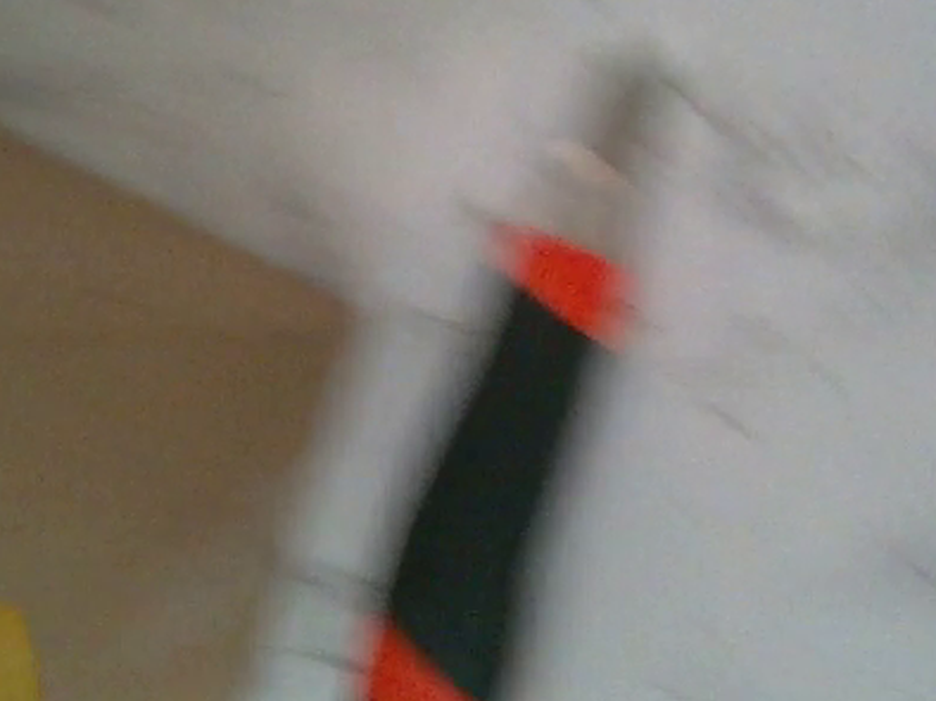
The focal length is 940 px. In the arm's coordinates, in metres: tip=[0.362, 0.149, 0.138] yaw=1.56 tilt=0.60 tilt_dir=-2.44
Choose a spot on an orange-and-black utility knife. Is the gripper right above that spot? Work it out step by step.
Orange-and-black utility knife: pixel (447, 619)
Where the gripper would land: (737, 462)
Error right in the image ~ -0.066 m
Error up in the image ~ -0.040 m
Image right, in the arm's axes = (cos(yaw), sin(yaw)) = (cos(1.56), sin(1.56)) = (0.011, 1.000)
Image up, in the arm's axes = (-sin(yaw), cos(yaw)) = (-1.000, 0.011)
Move = error right * image right + error up * image up = -0.066 * (0.011, 1.000) + (-0.040) * (-1.000, 0.011) = (0.039, -0.066) m
Target = tip + move = (0.362, 0.149) + (0.039, -0.066) = (0.401, 0.083) m
Distance to move = sqrt(0.039**2 + (-0.066)**2) = 0.077 m
Lined up (within 0.02 m)? 0.077 >= 0.02, so no
